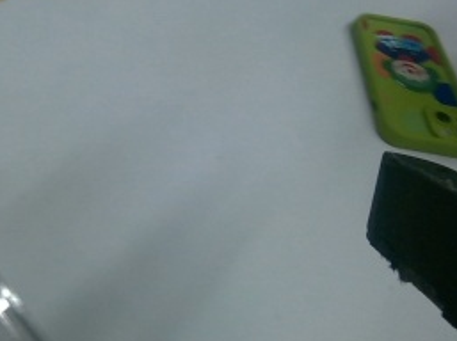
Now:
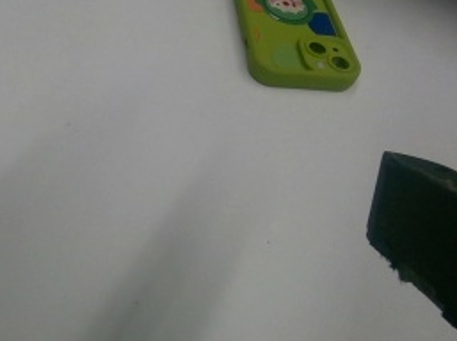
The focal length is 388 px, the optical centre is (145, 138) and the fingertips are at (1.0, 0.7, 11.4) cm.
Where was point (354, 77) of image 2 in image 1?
out of view
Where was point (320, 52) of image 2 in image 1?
[446, 121]
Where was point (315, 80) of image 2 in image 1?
[441, 147]
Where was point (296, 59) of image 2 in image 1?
[422, 125]
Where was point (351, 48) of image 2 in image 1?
out of view
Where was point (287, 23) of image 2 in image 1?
[412, 91]
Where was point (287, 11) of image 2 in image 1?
[411, 79]
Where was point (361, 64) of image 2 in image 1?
out of view
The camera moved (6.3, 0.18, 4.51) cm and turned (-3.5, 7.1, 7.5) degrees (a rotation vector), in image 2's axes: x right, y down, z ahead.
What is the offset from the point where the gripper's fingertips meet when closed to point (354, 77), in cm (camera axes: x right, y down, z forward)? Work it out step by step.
Match in image 1: out of view, so can't triangulate
Depth by eye ≈ 25.6 cm
Right of the camera = (x - centre x) * depth / focal length = (354 - 145) * 25.6 / 388 = 13.8 cm
Down from the camera = (y - centre y) * depth / focal length = (77 - 138) * 25.6 / 388 = -4.0 cm
From the fingertips = (right, down, depth) - fingertips = (13.8, -4.0, 25.6) - (1.0, 0.7, 11.4) = (12.8, -4.7, 14.2) cm
Would the fingertips close on that exact spot? no
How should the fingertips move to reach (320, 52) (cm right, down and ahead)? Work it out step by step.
Match in image 1: (446, 121)
Lens distortion: small
With the camera's turn undone = (446, 121) rotated by (3.5, -7.1, -7.5) degrees = (372, 66)
Disparity in x = 372 - 320 = 52 px
Pixels from centre = 372 - 145 = 227 px
Depth = (focal length * move right - pixels from centre * move ahead) / disparity = (388 * 6.3 - 227 * 4.51) / 52 = (2444.4 - 1023.77) / 52 = 1420.63 / 52 = 27.3 cm
Right of the camera = (x - centre x) * depth / focal length = (320 - 145) * 27.3 / 388 = 12.3 cm
Down from the camera = (y - centre y) * depth / focal length = (52 - 138) * 27.3 / 388 = -6.1 cm
From the fingertips = (right, down, depth) - fingertips = (12.3, -6.1, 27.3) - (1.0, 0.7, 11.4) = (11.3, -6.8, 15.9) cm
Would the fingertips close on that exact spot? no
